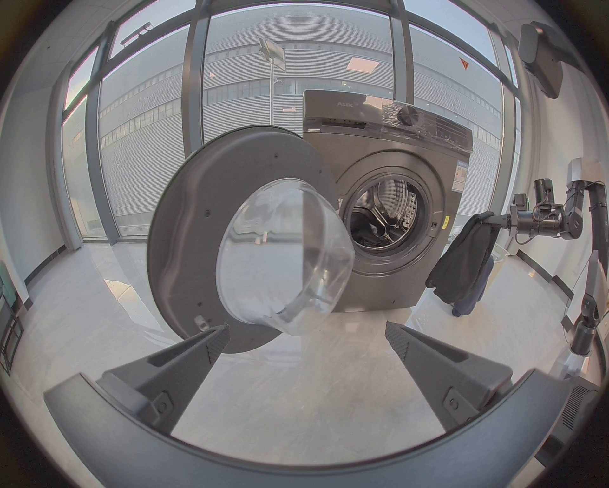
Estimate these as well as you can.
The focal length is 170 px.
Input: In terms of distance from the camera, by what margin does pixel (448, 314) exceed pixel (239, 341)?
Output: Pixel (448, 314) sits 393 millimetres further back.
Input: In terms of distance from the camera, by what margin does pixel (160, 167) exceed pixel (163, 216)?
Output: Pixel (160, 167) sits 784 millimetres further back.
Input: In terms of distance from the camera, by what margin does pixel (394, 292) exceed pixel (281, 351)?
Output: Pixel (394, 292) sits 93 millimetres further back.
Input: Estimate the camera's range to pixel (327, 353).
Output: I'd say 567 millimetres.
